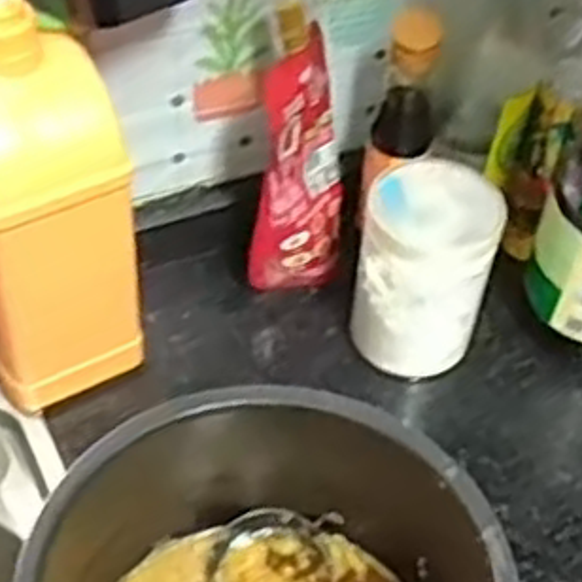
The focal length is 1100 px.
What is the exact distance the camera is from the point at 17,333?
0.639 m

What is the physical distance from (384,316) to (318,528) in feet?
0.494

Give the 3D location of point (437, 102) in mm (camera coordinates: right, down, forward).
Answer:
(104, -133, 786)

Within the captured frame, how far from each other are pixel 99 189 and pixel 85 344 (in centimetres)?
11.8

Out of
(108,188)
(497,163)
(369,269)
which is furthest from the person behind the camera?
(497,163)

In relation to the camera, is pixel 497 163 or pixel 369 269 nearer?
pixel 369 269

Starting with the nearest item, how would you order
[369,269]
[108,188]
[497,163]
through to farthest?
[108,188]
[369,269]
[497,163]

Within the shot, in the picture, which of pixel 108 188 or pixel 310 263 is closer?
pixel 108 188

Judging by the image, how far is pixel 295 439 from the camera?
57.2 centimetres

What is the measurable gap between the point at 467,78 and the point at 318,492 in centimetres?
32.5

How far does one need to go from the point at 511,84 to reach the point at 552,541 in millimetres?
320

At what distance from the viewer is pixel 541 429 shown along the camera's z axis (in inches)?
28.15

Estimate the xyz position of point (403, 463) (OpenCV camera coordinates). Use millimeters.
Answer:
(55, 85, 534)

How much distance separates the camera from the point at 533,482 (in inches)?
26.87

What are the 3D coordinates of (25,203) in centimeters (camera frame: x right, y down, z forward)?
(-13.7, -4.5, 57.8)

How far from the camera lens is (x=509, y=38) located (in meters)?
0.750

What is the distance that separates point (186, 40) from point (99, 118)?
12.2 centimetres

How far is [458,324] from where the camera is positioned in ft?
2.361

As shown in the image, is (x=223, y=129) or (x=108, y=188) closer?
(x=108, y=188)

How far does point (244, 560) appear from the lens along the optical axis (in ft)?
1.991

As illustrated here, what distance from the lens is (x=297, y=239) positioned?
0.748 metres

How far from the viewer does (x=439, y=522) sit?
534 millimetres

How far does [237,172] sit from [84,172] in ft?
0.645
